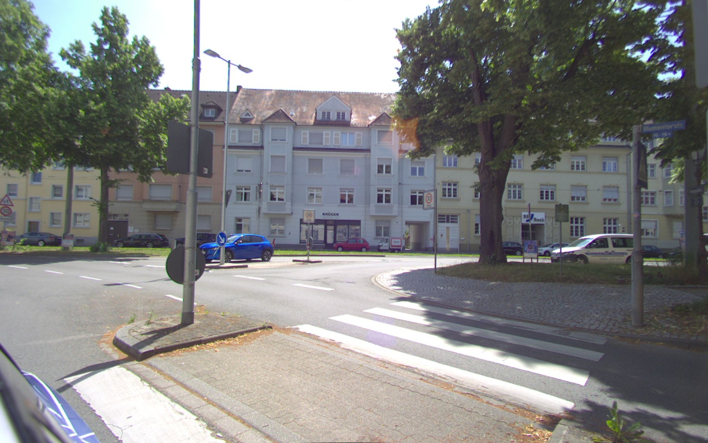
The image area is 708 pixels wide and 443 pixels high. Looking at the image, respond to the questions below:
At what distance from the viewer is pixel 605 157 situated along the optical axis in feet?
137

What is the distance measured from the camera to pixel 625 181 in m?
41.6

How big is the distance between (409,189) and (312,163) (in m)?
11.1

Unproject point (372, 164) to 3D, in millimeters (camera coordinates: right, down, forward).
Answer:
(2599, -5905, 39991)

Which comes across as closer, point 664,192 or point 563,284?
point 563,284

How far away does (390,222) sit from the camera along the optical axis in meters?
40.6

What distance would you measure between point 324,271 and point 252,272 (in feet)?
9.50

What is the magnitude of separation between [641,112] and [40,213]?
5086cm

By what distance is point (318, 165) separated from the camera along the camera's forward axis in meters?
40.9

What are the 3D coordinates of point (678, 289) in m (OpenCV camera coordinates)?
(7.59, 1.54, 8.46)

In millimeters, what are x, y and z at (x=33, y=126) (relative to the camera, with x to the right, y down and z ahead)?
(-18036, -5240, 21062)

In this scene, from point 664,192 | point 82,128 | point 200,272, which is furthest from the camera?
point 664,192

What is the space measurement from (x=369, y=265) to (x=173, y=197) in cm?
2899

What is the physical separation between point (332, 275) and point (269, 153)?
28911 millimetres

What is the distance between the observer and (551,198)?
136ft

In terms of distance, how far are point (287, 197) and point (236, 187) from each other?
5964 millimetres

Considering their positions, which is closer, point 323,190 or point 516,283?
point 516,283

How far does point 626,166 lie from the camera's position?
41696 mm

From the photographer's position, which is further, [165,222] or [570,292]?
[165,222]

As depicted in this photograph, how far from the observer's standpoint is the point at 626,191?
41510 mm

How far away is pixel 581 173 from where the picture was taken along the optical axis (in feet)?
136

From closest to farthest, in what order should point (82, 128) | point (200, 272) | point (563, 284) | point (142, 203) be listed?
1. point (563, 284)
2. point (200, 272)
3. point (82, 128)
4. point (142, 203)

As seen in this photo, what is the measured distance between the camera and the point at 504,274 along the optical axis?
11.2 metres
